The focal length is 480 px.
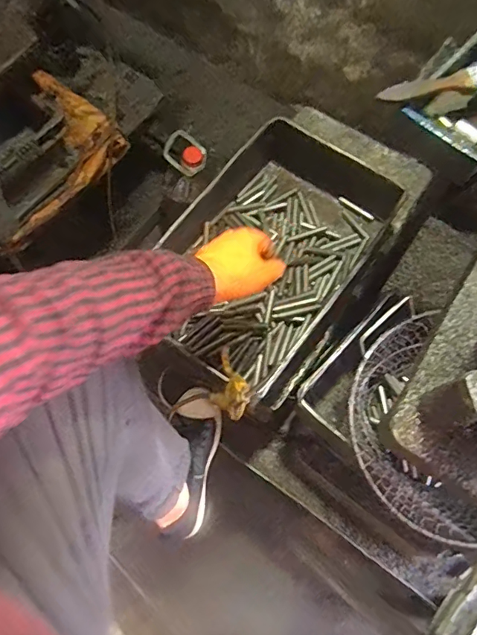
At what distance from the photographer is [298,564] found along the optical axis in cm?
123.2

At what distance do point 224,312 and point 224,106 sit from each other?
1382 millimetres

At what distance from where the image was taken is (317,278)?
2.753 ft

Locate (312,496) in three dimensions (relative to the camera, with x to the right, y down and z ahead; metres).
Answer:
(0.138, 0.331, 0.879)

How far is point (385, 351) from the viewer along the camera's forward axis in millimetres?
752

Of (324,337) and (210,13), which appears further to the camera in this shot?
(210,13)

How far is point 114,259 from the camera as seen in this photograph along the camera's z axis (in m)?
0.466

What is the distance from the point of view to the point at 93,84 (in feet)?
3.903

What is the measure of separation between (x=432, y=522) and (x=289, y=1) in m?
1.433

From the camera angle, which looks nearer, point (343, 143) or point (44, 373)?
point (44, 373)

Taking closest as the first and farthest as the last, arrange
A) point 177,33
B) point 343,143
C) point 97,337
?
point 97,337, point 343,143, point 177,33

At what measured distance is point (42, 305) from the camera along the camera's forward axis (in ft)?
1.244

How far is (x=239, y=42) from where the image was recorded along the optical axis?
1.702 meters

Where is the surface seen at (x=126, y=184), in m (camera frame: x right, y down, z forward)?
(-0.401, -0.475, 1.709)

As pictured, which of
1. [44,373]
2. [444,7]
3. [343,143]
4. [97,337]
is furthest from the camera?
[444,7]

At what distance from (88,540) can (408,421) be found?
349 millimetres

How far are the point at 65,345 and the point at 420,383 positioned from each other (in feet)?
1.016

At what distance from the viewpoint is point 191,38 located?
5.788 ft

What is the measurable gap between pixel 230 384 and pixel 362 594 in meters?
0.878

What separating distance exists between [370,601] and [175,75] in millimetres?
1742

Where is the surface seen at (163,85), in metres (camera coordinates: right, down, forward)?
(-0.267, -0.823, 1.692)

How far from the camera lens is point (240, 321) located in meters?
0.786

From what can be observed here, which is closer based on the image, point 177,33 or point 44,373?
point 44,373
